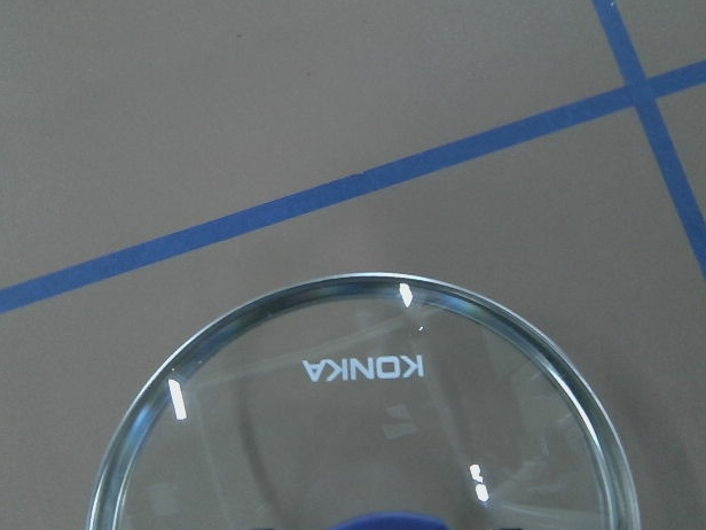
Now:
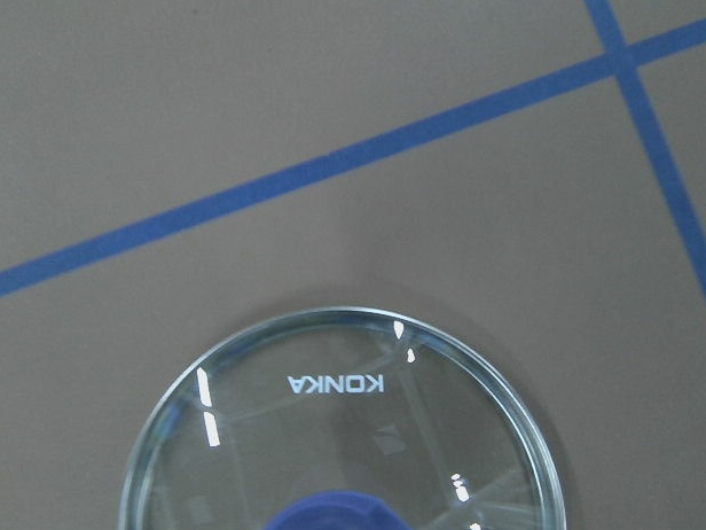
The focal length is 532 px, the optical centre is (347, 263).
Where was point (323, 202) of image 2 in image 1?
[356, 218]
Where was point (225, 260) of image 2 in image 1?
[261, 271]
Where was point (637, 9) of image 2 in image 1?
[657, 45]
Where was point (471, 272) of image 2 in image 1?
[496, 289]
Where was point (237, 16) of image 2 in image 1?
[279, 41]
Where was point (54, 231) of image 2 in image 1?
[100, 238]
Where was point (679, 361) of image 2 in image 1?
[693, 380]
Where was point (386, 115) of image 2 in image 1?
[418, 137]
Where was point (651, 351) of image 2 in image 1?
[667, 369]
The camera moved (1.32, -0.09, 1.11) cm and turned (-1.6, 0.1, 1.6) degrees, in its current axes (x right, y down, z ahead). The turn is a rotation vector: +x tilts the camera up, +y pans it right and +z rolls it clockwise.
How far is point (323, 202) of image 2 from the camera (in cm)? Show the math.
In image 1: (356, 218)
Lens distortion: small
Without the rotation = (356, 218) rotated by (1.6, -0.1, -1.6) degrees = (354, 203)
Disparity in x = 354 − 323 = 31 px
Pixels from centre = 354 − 347 = 7 px
Depth = (focal length × move right − pixels from centre × move ahead) ÷ disparity = (532 × 1.32 − 7 × 1.11) ÷ 31 = (702.24 − 7.77) ÷ 31 = 694.47 ÷ 31 = 22.4 cm
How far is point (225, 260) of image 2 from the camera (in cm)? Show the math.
In image 1: (261, 271)
Lens distortion: small
Without the rotation = (261, 271) rotated by (1.6, -0.1, -1.6) degrees = (260, 259)
Disparity in x = 260 − 225 = 35 px
Pixels from centre = 260 − 347 = -87 px
Depth = (focal length × move right − pixels from centre × move ahead) ÷ disparity = (532 × 1.32 − (-87) × 1.11) ÷ 35 = (702.24 − (-96.57)) ÷ 35 = 798.81 ÷ 35 = 22.8 cm
